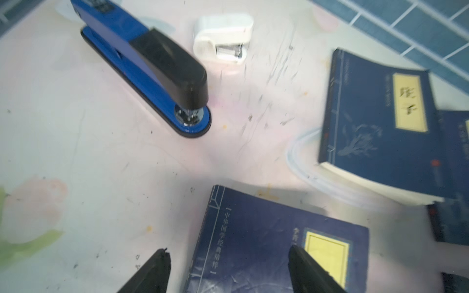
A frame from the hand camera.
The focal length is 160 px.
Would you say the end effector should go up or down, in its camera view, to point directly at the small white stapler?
The gripper should go up.
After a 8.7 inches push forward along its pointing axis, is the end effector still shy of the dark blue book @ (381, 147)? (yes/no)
No.
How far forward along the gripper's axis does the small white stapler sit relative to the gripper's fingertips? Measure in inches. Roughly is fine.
Looks like 6 inches.
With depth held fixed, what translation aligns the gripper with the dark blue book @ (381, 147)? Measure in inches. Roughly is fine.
Jog 7 inches to the right and 0 inches up.
